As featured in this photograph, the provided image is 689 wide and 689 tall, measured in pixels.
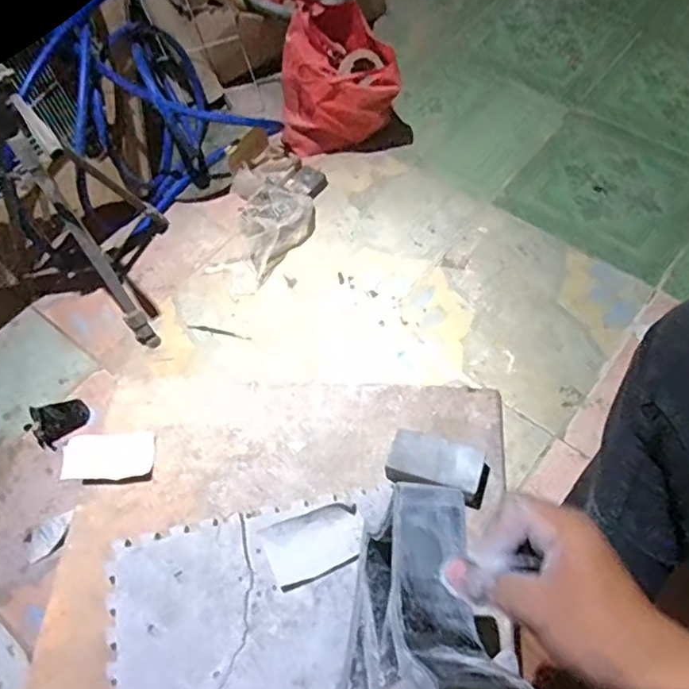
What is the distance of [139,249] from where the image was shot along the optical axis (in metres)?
1.33

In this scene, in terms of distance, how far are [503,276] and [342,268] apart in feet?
1.10

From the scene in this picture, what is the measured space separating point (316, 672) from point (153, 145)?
1.18 m

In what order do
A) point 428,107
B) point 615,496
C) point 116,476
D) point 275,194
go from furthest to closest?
point 428,107
point 275,194
point 116,476
point 615,496

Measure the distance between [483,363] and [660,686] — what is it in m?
0.87

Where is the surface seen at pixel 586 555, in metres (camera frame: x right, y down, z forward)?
(0.130, 0.113, 0.323)

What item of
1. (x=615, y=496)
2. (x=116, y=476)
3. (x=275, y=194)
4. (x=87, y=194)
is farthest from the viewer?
(x=275, y=194)

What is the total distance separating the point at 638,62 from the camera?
4.929ft

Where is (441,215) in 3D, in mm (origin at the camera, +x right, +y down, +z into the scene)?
(213, -282, 1323)

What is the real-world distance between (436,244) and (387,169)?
27.1 cm

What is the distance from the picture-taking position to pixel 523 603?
319 millimetres

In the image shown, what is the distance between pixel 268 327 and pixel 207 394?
0.54 m

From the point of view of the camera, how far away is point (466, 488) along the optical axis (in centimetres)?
58.4

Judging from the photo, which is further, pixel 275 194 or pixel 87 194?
pixel 275 194

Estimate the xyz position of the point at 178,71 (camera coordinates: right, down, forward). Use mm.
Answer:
(-391, -643, 1437)

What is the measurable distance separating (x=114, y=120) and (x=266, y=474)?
974 millimetres

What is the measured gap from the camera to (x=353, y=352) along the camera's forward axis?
1183 mm

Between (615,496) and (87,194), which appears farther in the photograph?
(87,194)

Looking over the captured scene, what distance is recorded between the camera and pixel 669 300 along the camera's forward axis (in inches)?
45.17

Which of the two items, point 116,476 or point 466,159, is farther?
point 466,159

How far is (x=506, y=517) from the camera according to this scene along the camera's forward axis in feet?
1.16

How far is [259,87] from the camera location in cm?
151.4

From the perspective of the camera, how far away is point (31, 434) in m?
1.14
